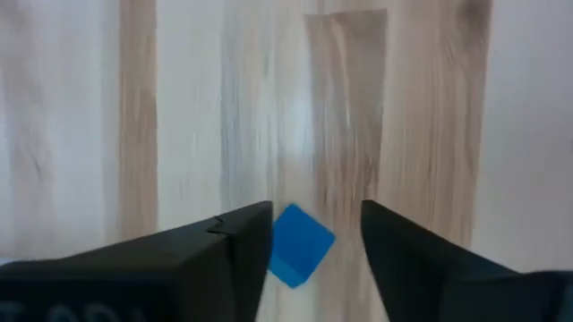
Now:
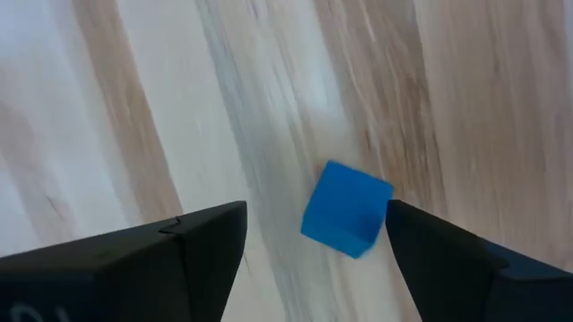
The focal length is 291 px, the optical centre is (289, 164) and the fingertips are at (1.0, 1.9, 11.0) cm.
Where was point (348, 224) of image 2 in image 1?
[292, 258]
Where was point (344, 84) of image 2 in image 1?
[318, 149]
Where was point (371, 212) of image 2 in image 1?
[312, 253]
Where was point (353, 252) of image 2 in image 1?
[291, 284]
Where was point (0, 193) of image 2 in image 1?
out of view
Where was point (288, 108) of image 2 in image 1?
[270, 152]
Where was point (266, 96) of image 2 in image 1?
[255, 137]
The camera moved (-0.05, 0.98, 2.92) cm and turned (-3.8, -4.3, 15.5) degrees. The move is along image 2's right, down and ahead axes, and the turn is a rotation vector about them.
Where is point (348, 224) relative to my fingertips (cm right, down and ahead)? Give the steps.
In image 1: (292, 258)
Lens distortion: small
Corrected for the turn = (292, 258) rotated by (3.8, 4.3, -15.5) degrees = (336, 231)
Disparity in x = 336 - 348 = -12 px
Pixels from centre = 336 - 289 = 47 px
Depth = (focal length * move right - pixels from centre * move ahead) / disparity = (291 * (-0.05) - 47 * 2.92) / (-12) = (-14.55 - 137.24) / (-12) = -151.79 / (-12) = 12.6 cm
Right of the camera = (x - centre x) * depth / focal length = (348 - 289) * 12.6 / 291 = 2.6 cm
Down from the camera = (y - centre y) * depth / focal length = (224 - 164) * 12.6 / 291 = 2.6 cm
From the fingertips = (right, down, depth) - fingertips = (2.6, 2.6, 12.6) - (1.0, 1.9, 11.0) = (1.6, 0.7, 1.6) cm
Would the fingertips close on that exact spot? maybe
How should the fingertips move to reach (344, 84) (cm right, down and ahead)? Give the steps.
In image 1: (318, 149)
Lens distortion: small
Corrected for the turn = (318, 149) rotated by (3.8, 4.3, -15.5) degrees = (332, 119)
Disparity in y = 119 - 84 = 35 px
Pixels from centre = 119 - 164 = -45 px
Depth = (focal length * move down - pixels from centre * move ahead) / disparity = (291 * 0.98 - (-45) * 2.92) / 35 = (285.18 - (-131.4)) / 35 = 416.58 / 35 = 11.9 cm
Right of the camera = (x - centre x) * depth / focal length = (344 - 289) * 11.9 / 291 = 2.2 cm
Down from the camera = (y - centre y) * depth / focal length = (84 - 164) * 11.9 / 291 = -3.3 cm
From the fingertips = (right, down, depth) - fingertips = (2.2, -3.3, 11.9) - (1.0, 1.9, 11.0) = (1.2, -5.2, 0.9) cm
Would the fingertips close on that exact spot? no
